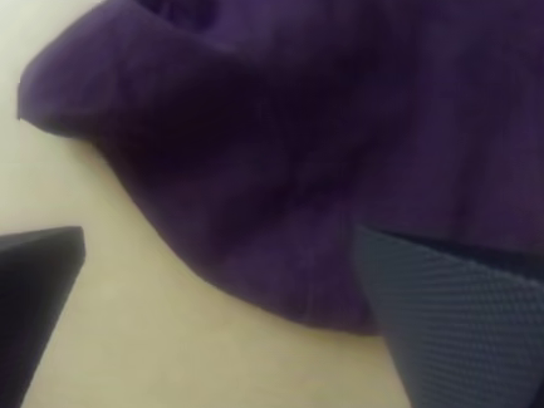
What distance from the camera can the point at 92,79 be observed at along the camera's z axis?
15.2cm

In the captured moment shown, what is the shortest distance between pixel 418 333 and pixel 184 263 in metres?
0.121

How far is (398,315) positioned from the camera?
0.094m

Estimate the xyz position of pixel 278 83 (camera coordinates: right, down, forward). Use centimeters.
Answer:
(0.3, -4.8, 16.9)

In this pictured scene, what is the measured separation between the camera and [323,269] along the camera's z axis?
0.590ft

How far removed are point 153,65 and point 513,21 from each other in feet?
0.566

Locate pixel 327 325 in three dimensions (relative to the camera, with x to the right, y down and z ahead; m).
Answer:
(0.025, 0.053, 0.183)

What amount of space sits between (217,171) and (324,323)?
0.080m

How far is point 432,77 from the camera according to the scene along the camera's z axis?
0.582 ft

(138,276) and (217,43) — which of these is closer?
(217,43)

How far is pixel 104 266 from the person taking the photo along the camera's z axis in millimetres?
182

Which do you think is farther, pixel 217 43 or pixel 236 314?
pixel 236 314

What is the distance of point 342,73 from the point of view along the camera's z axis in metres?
0.172

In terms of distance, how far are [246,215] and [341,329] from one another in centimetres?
6.6

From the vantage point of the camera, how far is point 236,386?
191mm

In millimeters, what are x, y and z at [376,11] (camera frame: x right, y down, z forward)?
(47, -81, 169)

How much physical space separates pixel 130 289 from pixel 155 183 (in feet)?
0.165

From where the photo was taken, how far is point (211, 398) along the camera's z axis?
7.52 inches

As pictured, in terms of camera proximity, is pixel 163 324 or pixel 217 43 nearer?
pixel 217 43

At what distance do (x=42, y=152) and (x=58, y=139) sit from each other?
0.033 ft

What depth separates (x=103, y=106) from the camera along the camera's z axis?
154 mm
